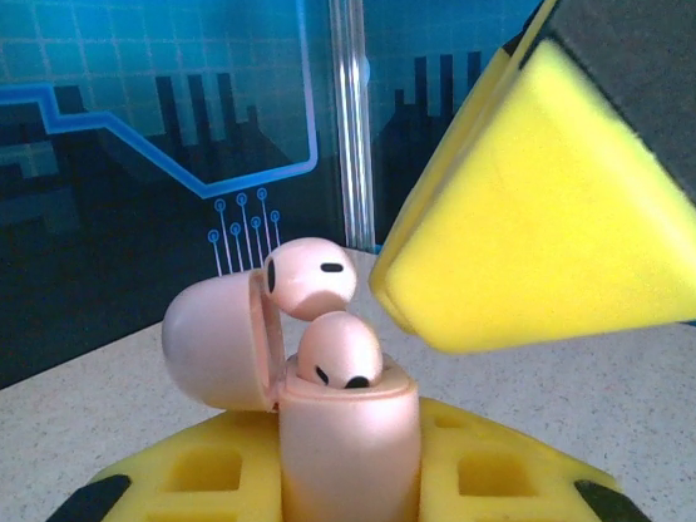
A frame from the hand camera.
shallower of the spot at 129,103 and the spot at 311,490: the spot at 311,490
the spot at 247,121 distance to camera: 675 mm
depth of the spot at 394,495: 62 mm
